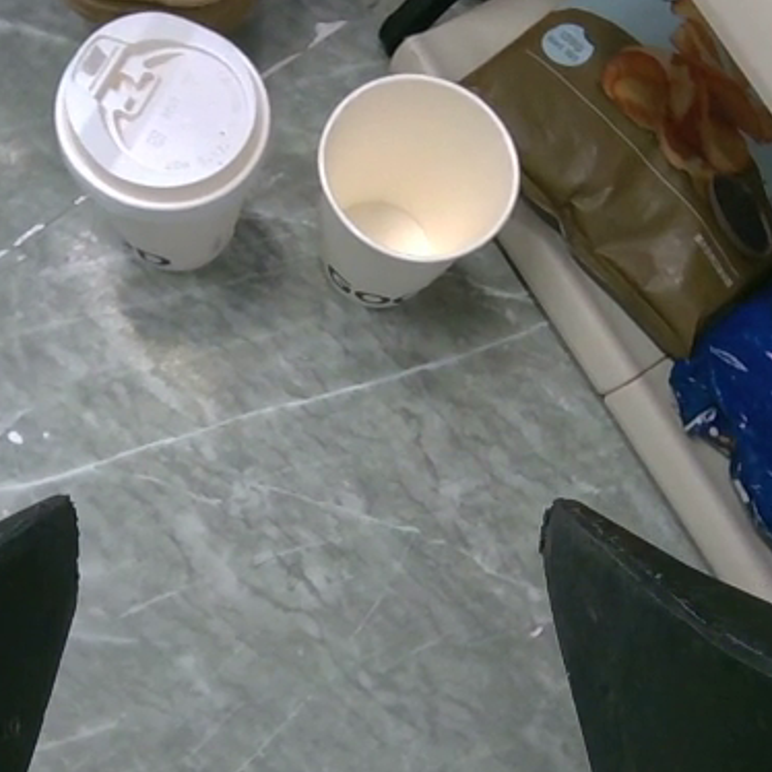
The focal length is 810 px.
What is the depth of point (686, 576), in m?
0.103
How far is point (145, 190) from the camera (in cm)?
32.8
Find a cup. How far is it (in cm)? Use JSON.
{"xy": [162, 110], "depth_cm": 33.4}
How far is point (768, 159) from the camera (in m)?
0.433
